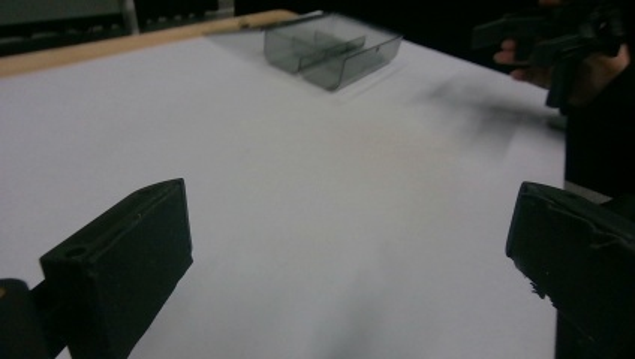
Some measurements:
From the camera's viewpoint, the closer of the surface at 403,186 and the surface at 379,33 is the surface at 403,186.
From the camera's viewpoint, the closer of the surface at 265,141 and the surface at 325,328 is the surface at 325,328.
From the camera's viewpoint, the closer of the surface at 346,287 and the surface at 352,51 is the surface at 346,287.
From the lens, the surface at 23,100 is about 29.2 centimetres away.
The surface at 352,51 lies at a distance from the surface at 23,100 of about 41.1 centimetres.
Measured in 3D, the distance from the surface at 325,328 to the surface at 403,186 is 15.1 centimetres.
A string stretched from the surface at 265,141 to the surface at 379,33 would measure 32.6 centimetres.
